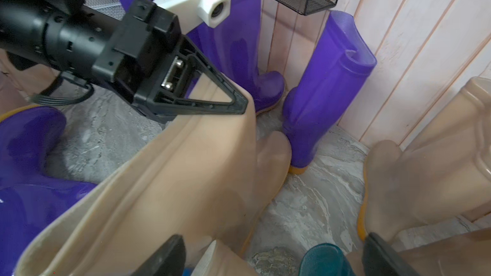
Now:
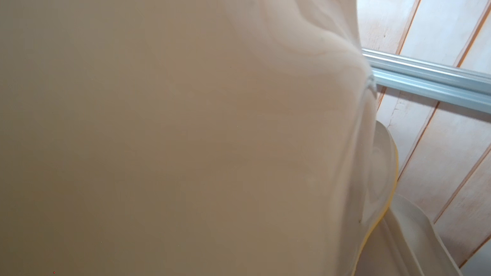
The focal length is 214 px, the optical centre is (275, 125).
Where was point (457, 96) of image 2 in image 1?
out of view
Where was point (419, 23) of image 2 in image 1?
out of view
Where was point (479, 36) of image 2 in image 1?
out of view
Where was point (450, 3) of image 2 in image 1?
out of view
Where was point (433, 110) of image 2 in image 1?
out of view
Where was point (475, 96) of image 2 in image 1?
out of view
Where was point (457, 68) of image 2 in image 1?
out of view
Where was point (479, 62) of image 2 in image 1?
out of view
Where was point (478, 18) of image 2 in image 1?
out of view
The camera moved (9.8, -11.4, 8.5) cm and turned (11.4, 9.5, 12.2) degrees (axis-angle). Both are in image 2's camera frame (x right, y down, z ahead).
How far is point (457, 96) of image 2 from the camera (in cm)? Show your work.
In image 1: out of view, so can't triangulate
Depth by eye: about 23.1 cm
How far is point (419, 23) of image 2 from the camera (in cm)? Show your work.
In image 1: out of view, so can't triangulate
Depth by eye: about 26.2 cm
